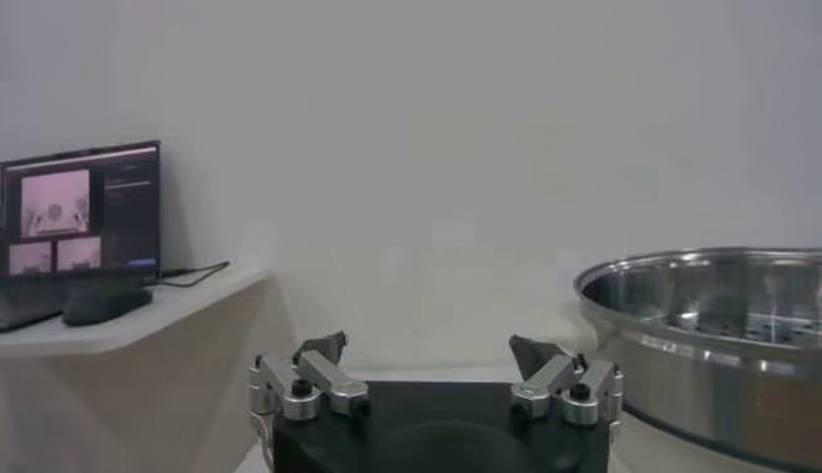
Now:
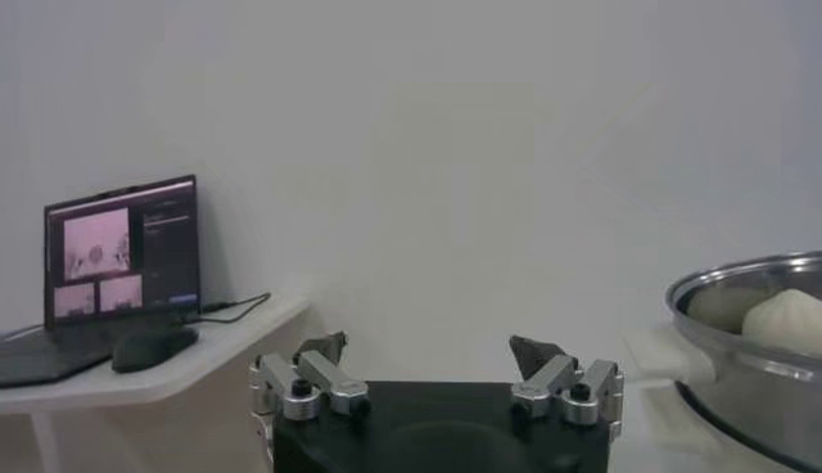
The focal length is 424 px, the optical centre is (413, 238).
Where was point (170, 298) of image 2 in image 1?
[128, 261]
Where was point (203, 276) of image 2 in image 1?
[163, 242]
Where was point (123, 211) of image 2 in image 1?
[84, 172]
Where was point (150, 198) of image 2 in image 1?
[113, 161]
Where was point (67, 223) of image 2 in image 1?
[25, 180]
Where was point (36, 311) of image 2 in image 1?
out of view
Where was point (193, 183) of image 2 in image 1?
[157, 149]
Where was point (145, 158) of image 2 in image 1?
[109, 121]
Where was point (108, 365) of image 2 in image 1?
[59, 319]
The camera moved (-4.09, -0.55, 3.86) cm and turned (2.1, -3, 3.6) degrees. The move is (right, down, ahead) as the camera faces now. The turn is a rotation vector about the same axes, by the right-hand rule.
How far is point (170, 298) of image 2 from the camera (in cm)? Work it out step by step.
Match in image 1: (128, 261)
Lens distortion: small
Without the rotation = (128, 261) rotated by (-2.1, 3, -3.6) degrees = (161, 292)
Parallax in x = 161 - 170 = -9 px, too small to triangulate
Depth ~ 76.1 cm
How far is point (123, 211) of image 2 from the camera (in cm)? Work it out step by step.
Match in image 1: (84, 172)
Lens distortion: small
Without the rotation = (84, 172) rotated by (-2.1, 3, -3.6) degrees = (117, 209)
Parallax in x = 117 - 123 = -6 px, too small to triangulate
Depth ~ 81.2 cm
